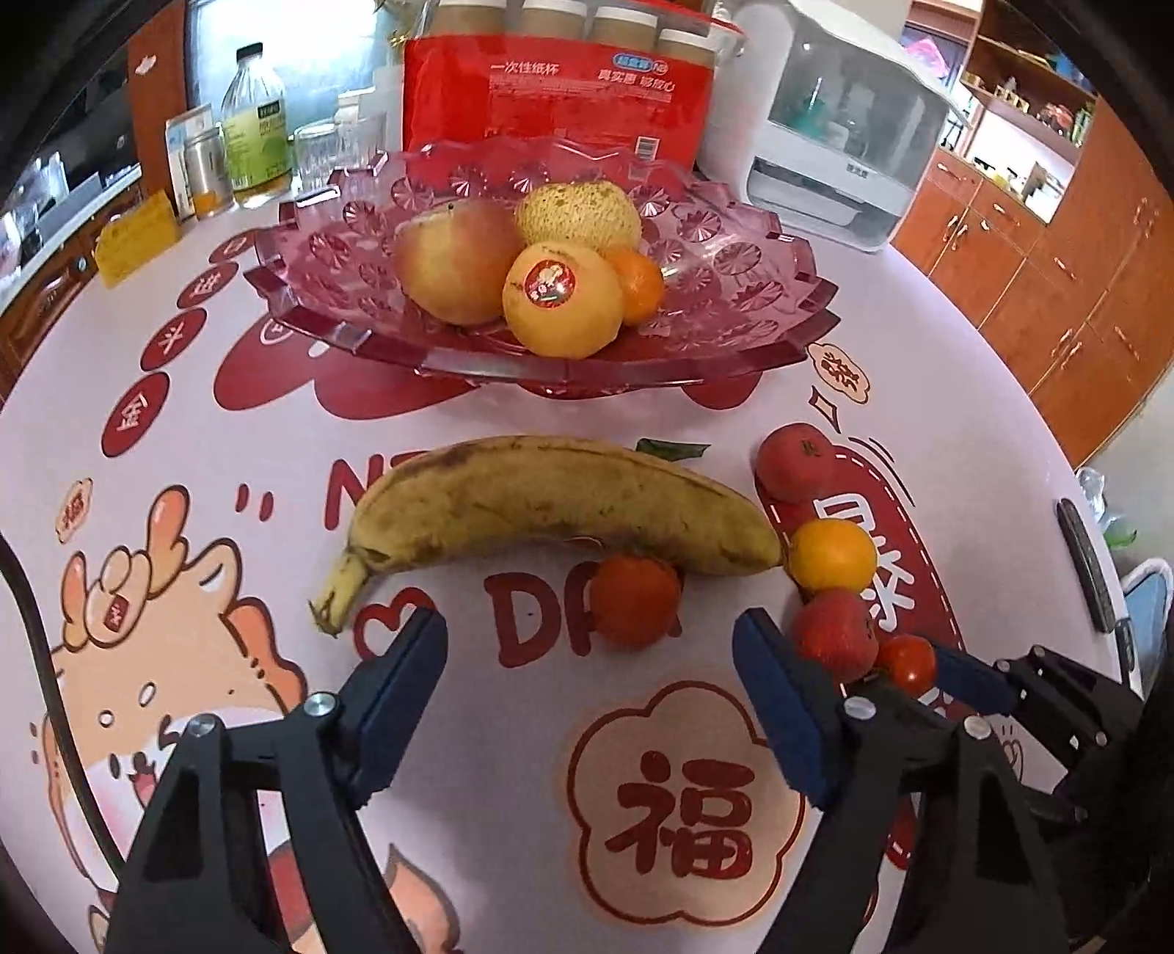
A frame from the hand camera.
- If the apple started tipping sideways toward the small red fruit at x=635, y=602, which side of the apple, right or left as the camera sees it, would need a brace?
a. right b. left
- a
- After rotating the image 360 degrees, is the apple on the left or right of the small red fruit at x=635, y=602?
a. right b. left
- b
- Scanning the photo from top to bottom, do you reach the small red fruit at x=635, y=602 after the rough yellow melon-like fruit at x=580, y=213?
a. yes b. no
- a
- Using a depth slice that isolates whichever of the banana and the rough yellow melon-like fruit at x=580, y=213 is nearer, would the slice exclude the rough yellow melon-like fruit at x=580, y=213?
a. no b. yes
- b
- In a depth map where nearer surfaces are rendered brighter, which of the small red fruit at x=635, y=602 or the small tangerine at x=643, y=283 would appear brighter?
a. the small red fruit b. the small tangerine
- a
